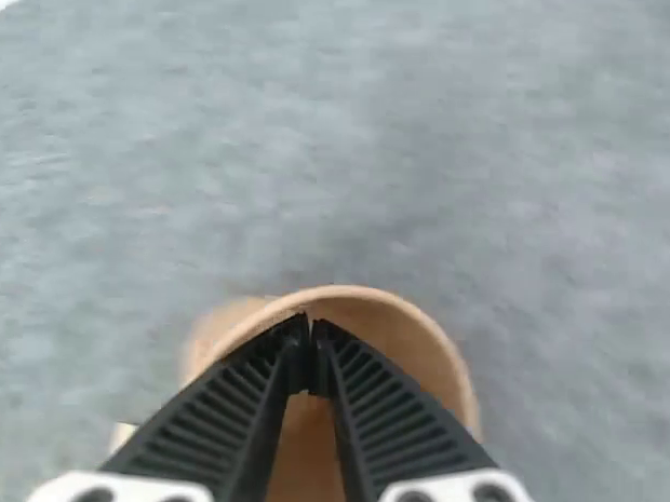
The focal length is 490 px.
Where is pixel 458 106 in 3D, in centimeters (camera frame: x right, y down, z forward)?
(5.6, -6.5, 22.3)

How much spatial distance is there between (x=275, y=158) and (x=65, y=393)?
5.19 inches

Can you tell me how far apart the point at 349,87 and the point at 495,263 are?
105 millimetres

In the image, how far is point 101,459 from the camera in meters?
0.189

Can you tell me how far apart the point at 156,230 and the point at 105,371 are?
63 mm

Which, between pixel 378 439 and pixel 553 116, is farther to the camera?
pixel 553 116

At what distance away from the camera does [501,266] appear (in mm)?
199

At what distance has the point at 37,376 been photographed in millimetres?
202

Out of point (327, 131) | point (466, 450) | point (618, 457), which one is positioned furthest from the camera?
point (327, 131)

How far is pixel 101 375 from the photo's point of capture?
0.200 metres

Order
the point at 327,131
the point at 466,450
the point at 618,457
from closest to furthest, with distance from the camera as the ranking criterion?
the point at 466,450 < the point at 618,457 < the point at 327,131

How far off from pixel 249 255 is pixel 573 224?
13.5 centimetres

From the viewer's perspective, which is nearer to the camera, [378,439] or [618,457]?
[378,439]

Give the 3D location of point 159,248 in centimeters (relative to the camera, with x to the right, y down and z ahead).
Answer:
(-7.7, -0.1, 21.5)

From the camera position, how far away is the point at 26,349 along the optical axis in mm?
206

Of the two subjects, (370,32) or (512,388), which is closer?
(512,388)

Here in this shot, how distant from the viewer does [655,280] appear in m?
0.191

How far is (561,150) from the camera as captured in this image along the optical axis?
0.211 meters

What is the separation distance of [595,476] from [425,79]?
175 mm

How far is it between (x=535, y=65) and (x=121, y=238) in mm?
202

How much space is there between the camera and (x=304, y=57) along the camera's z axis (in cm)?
23.9

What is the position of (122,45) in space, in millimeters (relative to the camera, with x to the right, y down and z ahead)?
(-110, -106, 253)

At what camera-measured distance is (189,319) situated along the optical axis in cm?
20.4
